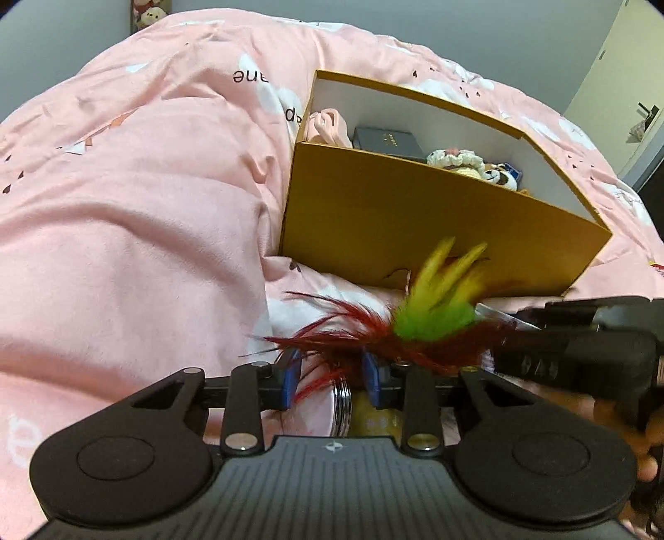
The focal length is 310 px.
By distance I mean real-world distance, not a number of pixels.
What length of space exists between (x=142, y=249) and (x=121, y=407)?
92 mm

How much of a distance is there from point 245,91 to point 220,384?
1.162ft

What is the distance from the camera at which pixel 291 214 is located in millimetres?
200

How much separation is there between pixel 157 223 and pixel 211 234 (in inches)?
1.21

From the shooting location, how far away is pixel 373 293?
0.804 feet

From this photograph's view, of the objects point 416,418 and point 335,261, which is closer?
point 416,418

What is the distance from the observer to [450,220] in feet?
0.658

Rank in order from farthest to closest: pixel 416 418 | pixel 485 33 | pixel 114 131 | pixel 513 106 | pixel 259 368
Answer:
1. pixel 485 33
2. pixel 513 106
3. pixel 114 131
4. pixel 259 368
5. pixel 416 418

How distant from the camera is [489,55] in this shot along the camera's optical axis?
1.551 metres

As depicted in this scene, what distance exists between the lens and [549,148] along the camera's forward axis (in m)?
0.642

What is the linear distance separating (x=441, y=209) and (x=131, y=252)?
0.184 m

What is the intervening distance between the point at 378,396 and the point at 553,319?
0.482ft

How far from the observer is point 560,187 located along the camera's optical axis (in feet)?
0.904

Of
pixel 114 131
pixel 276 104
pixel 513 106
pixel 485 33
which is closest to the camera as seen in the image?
pixel 114 131

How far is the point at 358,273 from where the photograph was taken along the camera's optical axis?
0.787ft

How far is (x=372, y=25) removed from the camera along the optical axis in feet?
4.816

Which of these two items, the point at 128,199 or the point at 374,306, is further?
the point at 374,306

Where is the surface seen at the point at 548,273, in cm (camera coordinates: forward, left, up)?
(23.9, -20.2, 0.4)

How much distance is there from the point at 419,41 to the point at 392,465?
2252 mm

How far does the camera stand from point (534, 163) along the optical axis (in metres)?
0.319

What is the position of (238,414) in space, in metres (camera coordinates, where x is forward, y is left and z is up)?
(0.069, 0.024, -0.034)

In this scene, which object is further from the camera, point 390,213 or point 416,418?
point 390,213

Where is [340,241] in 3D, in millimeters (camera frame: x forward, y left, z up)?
(216, -5, 25)
